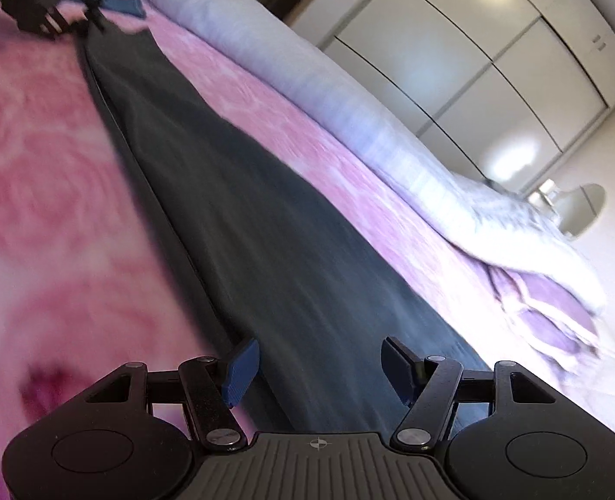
What's the z-distance of the pink rose bedspread at [59, 207] from the camera? Roughly is fine.
Answer: 0.15 metres from the camera.
dist pixel [344, 151] to the pink rose bedspread at [59, 207]? Roughly is fine.
Answer: Best guess: 0.61 metres.
Checking: how far is pixel [155, 120] from my camera right now? Roughly is fine.
Answer: About 0.27 metres.
Say the depth of pixel [437, 125]. Roughly is fine.
Answer: That's 1.62 metres.
Which is at a greater distance from the camera, pixel [197, 76] or pixel [260, 478]?
Answer: Pixel [197, 76] is farther.
What's the range from the camera to pixel [110, 322]? Roughly is fine.
Answer: About 0.14 metres.
Say the depth of pixel [344, 151]. Roughly is fine.
Answer: Its depth is about 0.68 metres.
